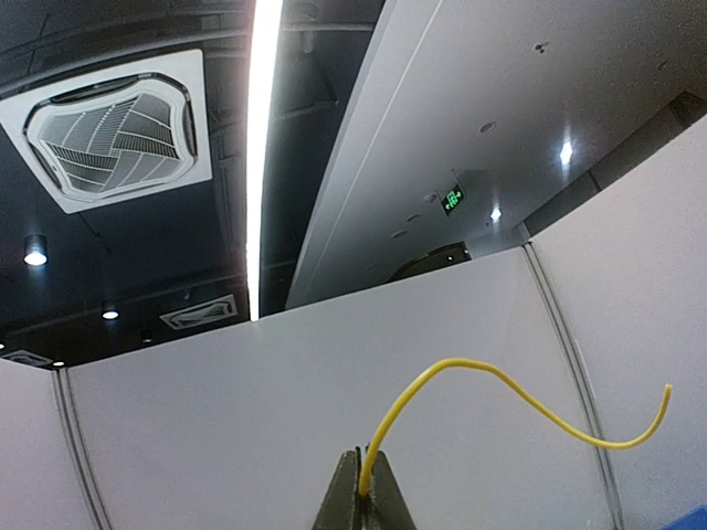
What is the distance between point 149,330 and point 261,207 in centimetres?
275.5

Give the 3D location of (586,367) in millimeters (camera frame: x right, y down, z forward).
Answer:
(632, 266, 893)

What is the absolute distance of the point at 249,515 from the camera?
60.0cm

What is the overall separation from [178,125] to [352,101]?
854 mm

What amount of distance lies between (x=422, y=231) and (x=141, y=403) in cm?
337.0

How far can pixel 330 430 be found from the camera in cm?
70.5

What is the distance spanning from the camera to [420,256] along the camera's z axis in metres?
4.552

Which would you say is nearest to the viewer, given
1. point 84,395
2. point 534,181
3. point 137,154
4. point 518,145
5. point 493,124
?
point 84,395

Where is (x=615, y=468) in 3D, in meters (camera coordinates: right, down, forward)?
(0.743, 0.571, 0.806)

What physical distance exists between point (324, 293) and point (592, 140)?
3566 millimetres

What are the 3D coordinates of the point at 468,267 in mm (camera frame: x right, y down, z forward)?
(278, -12, 929)

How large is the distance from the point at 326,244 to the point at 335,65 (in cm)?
171.7

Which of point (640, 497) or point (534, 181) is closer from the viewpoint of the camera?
point (640, 497)

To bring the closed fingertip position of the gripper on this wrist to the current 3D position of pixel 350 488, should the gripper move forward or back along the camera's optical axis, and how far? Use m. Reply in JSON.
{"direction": "back", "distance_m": 0.021}

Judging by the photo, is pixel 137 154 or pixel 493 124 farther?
pixel 493 124

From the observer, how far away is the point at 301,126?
7.545ft

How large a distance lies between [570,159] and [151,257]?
428.3 cm

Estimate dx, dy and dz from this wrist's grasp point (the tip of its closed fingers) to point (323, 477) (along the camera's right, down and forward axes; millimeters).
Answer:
(-75, 356, 573)

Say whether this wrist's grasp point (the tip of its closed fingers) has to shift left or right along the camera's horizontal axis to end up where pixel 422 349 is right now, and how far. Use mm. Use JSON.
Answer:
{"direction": "right", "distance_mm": 138}

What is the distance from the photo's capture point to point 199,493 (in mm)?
589

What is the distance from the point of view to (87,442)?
21.73 inches

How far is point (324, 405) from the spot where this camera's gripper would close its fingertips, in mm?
667

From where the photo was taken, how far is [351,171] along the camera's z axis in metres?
2.338

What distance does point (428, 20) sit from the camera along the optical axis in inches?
51.83

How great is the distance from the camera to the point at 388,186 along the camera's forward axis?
2655 millimetres

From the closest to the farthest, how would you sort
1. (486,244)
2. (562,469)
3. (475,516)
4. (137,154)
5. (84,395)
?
1. (84,395)
2. (475,516)
3. (562,469)
4. (137,154)
5. (486,244)
